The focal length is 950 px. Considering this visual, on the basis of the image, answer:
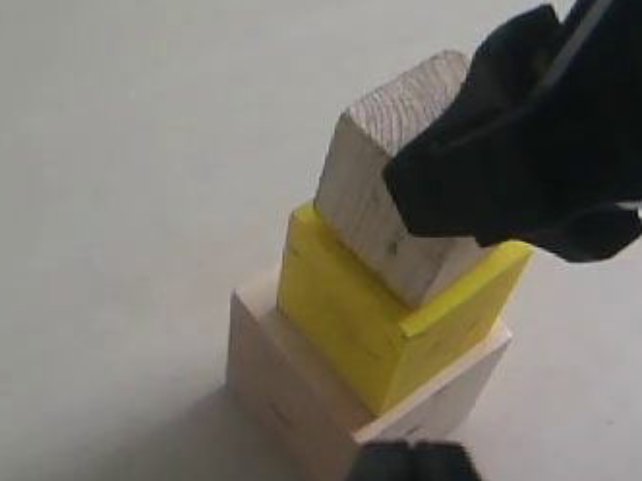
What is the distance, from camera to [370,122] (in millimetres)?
274

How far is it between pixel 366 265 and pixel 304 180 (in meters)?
0.206

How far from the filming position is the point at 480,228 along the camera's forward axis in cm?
23.6

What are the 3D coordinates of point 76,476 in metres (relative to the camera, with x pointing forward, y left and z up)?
(0.403, 0.100, -0.097)

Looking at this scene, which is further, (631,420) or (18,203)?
(18,203)

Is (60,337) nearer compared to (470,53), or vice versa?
(60,337)

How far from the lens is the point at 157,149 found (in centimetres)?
50.7

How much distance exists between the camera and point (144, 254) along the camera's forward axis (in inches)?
18.46

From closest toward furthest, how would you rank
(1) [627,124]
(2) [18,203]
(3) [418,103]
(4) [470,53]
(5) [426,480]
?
1. (5) [426,480]
2. (1) [627,124]
3. (3) [418,103]
4. (2) [18,203]
5. (4) [470,53]

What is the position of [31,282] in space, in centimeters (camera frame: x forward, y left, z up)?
(45.4, 13.2, -2.0)

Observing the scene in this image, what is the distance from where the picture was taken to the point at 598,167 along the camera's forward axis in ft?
0.659

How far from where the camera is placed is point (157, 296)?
456 millimetres

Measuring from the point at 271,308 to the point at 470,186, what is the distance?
150 millimetres

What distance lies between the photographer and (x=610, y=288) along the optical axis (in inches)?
19.06

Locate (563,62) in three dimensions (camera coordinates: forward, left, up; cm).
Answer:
(20.1, -5.2, 3.8)

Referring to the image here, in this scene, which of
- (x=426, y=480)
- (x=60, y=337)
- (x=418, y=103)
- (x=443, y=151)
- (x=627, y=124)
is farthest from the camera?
(x=60, y=337)

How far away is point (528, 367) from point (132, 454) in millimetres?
186

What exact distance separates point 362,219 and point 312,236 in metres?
0.030

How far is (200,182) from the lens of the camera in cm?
49.7

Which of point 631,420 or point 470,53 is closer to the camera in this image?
point 631,420

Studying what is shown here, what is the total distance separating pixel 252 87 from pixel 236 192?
7.5 centimetres

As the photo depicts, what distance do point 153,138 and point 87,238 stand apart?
0.071 meters

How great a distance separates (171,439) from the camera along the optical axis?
1.364ft
